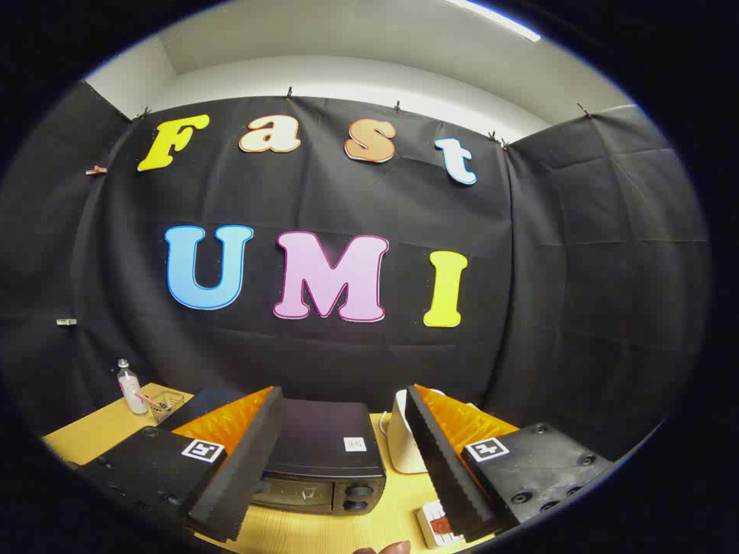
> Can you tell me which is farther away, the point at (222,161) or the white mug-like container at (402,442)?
The point at (222,161).
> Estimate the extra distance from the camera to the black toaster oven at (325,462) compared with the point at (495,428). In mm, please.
147 mm.
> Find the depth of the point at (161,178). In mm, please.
643 mm.
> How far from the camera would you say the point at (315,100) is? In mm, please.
818 mm.
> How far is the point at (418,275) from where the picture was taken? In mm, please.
855 mm.
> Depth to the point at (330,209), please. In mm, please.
807 mm.
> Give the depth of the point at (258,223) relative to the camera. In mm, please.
749 mm.
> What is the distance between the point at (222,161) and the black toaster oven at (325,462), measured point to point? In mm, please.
1024 mm.
